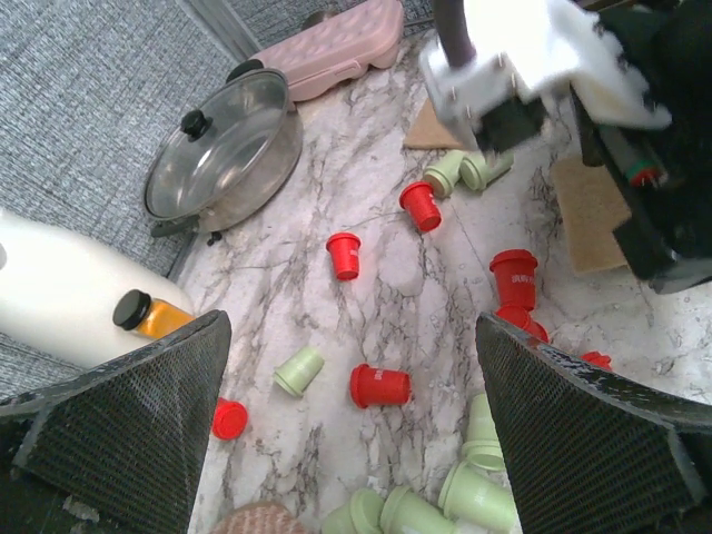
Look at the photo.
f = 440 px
1. Is the point at <675, 148> in excess of 4in from the lens? Yes or no?
Yes
2. What distance separates the point at <314, 481> from the camera?
The point at <314, 481> appears at a camera distance of 14.2in.
3. For this image, is the point at <636, 236> less than 10in away from the camera? Yes or no?
Yes
4. Please compute the straight-line distance between the point at <61, 263> and the point at <636, 236>.
The segment joining the point at <61, 263> and the point at <636, 236> has a length of 19.2in.
5. Measure how far the point at <97, 505> and the point at <314, 481> are from each other.
The straight-line distance between the point at <97, 505> and the point at <314, 481> is 12.3in.
